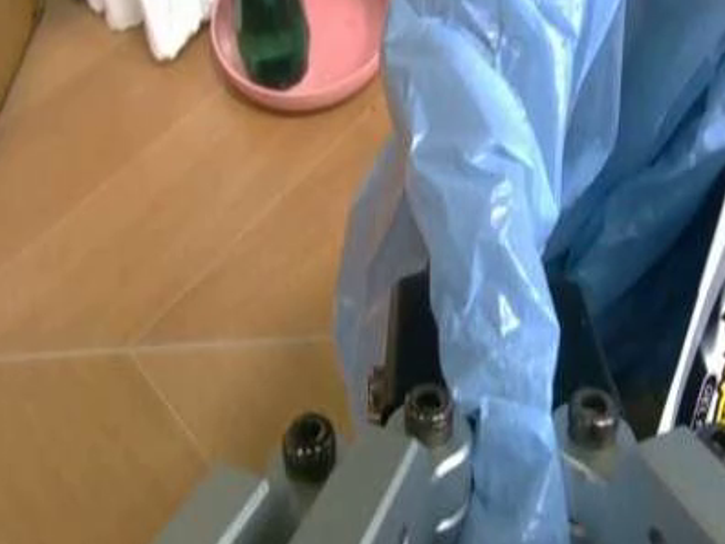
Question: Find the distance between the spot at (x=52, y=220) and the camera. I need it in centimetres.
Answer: 60

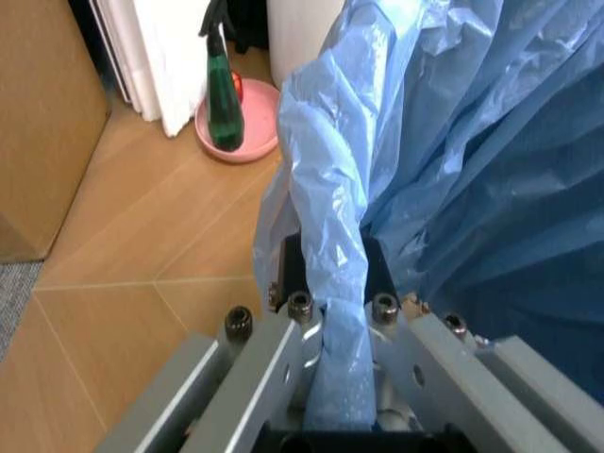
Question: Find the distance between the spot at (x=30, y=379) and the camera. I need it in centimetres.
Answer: 44

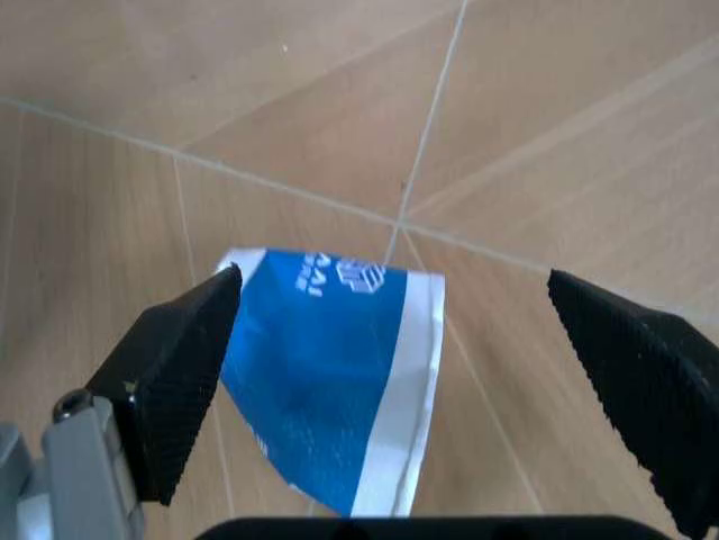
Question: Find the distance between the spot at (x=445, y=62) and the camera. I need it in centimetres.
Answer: 31

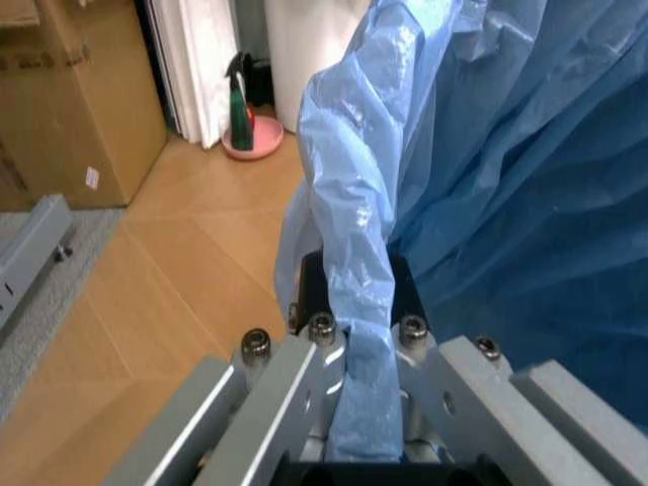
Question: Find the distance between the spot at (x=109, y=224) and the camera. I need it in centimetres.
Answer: 89

